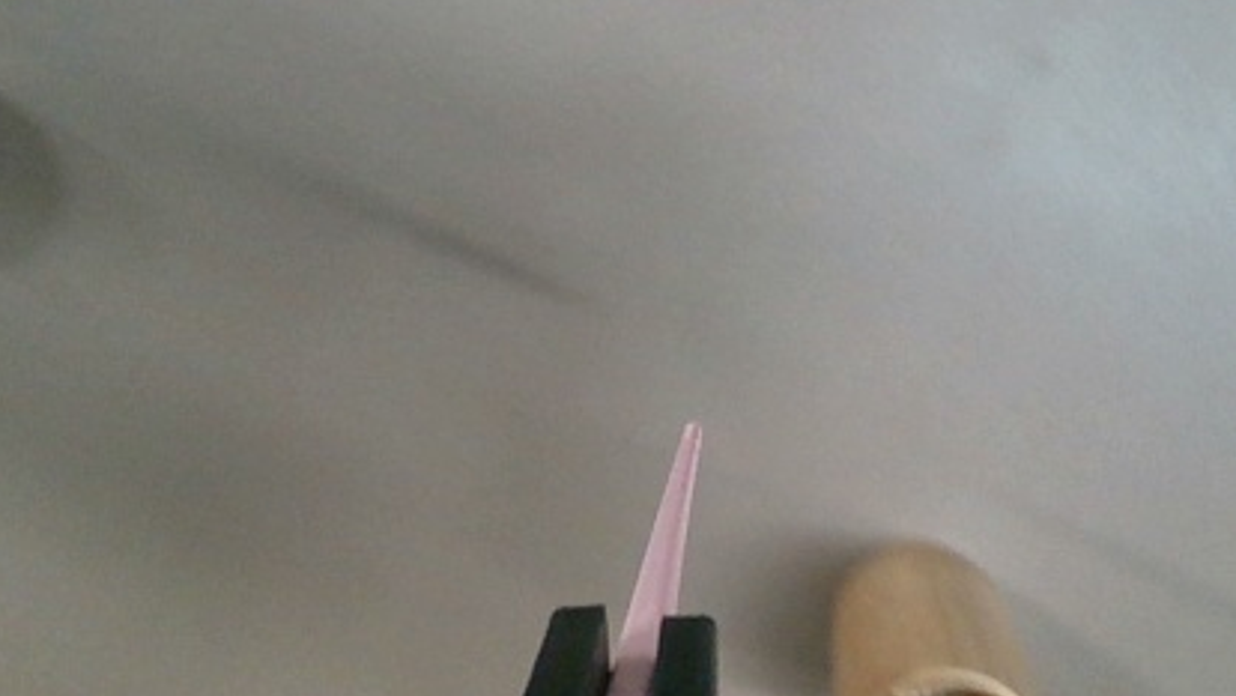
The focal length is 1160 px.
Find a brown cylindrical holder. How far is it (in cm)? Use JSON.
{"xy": [929, 670], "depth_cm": 42.9}
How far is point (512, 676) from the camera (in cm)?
56.4
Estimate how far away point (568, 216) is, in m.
0.528
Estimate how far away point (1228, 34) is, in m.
0.486
